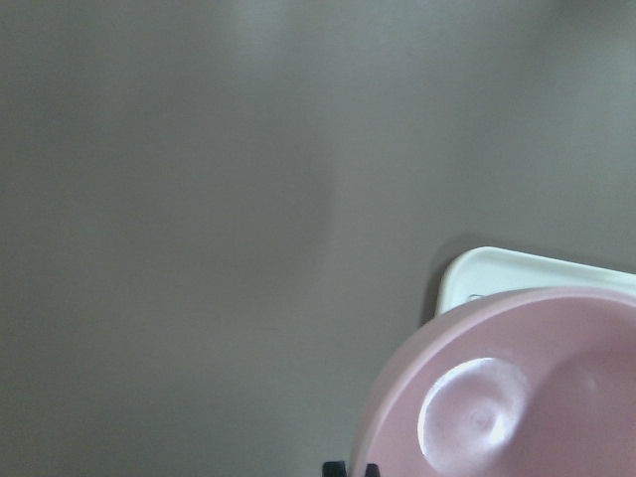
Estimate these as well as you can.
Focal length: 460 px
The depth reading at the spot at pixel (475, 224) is 346mm.
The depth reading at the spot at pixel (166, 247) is 275mm.
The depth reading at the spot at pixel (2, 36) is 246mm.
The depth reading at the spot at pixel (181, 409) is 279mm.
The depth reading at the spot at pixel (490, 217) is 350mm.
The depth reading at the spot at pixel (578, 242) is 379mm.
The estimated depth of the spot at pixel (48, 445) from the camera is 256mm.
